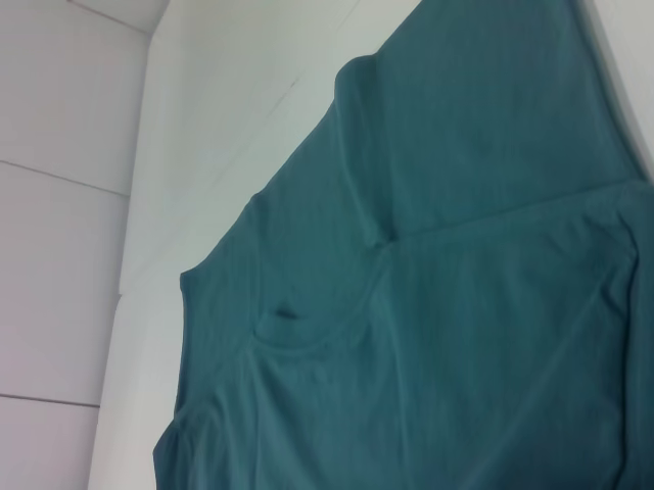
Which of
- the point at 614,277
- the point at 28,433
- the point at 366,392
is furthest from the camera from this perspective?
the point at 28,433

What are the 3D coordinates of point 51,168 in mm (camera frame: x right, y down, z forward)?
(-495, -138, 1099)

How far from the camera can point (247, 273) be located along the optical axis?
58.3 centimetres

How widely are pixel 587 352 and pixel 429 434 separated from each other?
0.329 ft

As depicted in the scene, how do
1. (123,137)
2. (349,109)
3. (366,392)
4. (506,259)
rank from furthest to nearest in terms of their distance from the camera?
(123,137) → (349,109) → (366,392) → (506,259)

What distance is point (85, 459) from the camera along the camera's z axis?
0.96 m

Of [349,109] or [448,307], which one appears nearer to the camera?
[448,307]

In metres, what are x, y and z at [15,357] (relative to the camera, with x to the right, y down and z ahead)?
(-0.485, 0.170, 0.957)

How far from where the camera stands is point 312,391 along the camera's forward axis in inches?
17.05

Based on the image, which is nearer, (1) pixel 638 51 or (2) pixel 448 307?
(1) pixel 638 51

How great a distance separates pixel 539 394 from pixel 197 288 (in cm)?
48.7

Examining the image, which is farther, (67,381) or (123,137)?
(123,137)

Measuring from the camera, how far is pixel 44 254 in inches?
40.85

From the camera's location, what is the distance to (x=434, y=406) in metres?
0.32

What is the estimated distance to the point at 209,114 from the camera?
0.83m

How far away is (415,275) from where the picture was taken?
0.36m

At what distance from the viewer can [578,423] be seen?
253mm

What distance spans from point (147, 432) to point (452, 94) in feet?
1.88

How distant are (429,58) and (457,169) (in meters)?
0.09

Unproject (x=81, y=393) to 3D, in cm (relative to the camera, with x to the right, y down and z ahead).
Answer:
(-40.1, 23.3, 99.5)

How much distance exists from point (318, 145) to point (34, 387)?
69.6 centimetres

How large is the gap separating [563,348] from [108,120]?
1111 millimetres

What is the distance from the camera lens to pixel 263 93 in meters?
0.67
